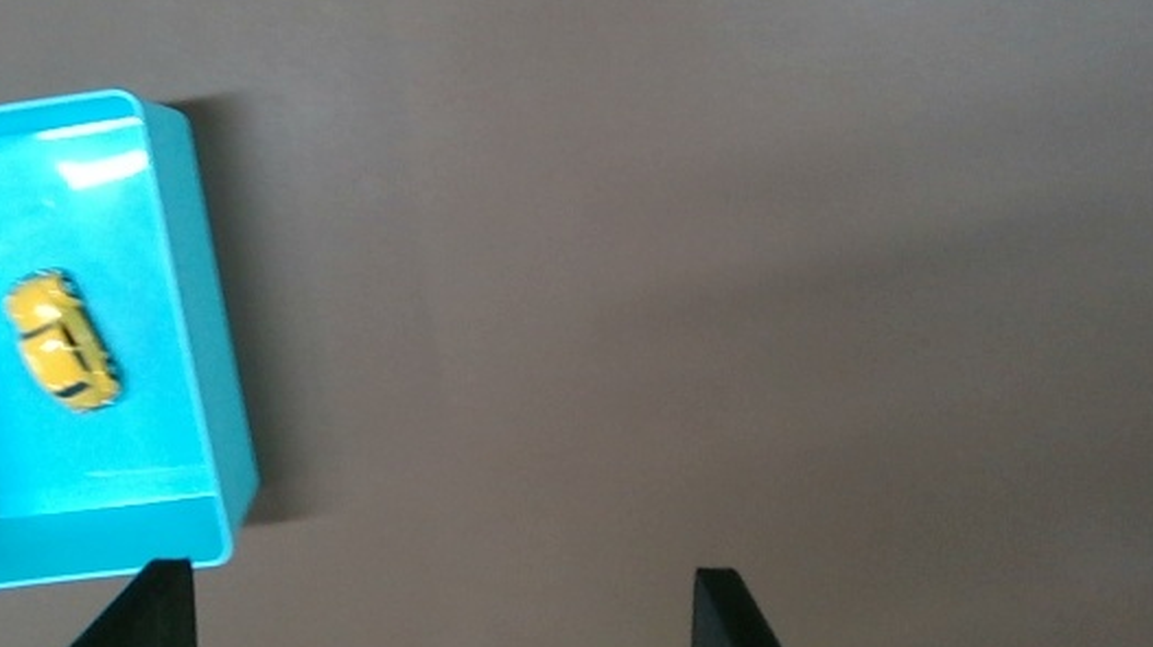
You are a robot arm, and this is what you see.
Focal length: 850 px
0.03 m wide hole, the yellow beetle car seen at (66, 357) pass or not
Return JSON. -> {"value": false}
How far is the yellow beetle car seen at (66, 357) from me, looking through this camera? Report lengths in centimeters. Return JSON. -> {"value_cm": 62.8}
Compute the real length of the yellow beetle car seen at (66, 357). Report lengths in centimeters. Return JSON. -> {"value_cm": 11.2}
